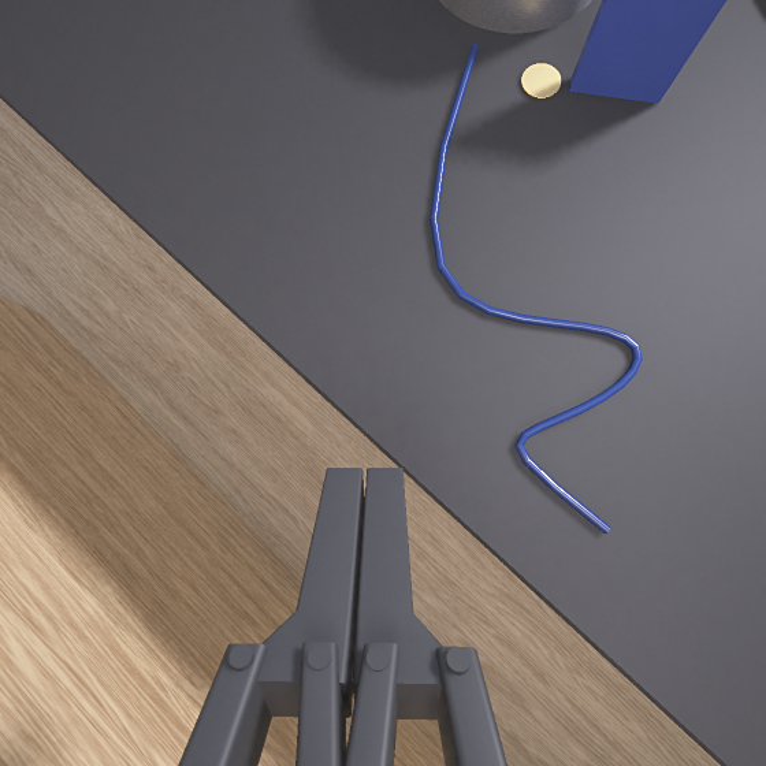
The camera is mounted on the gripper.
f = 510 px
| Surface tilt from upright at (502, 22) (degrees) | 6° |
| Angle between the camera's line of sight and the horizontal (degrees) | 79° |
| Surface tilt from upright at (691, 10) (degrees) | 0° |
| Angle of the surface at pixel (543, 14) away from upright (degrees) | 6° |
